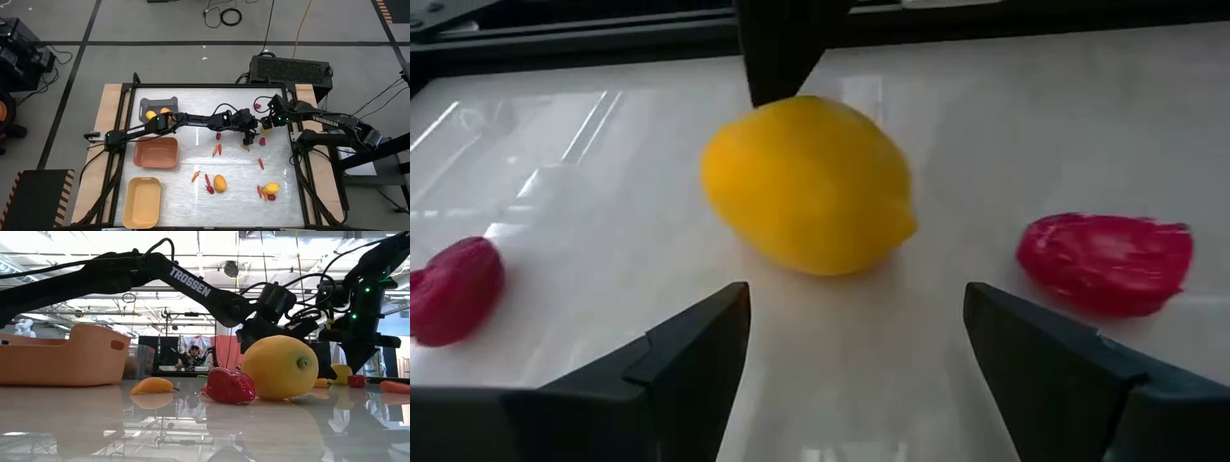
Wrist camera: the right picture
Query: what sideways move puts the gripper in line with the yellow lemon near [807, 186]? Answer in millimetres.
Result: left by 14mm
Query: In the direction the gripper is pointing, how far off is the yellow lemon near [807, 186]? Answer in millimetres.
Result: 13mm
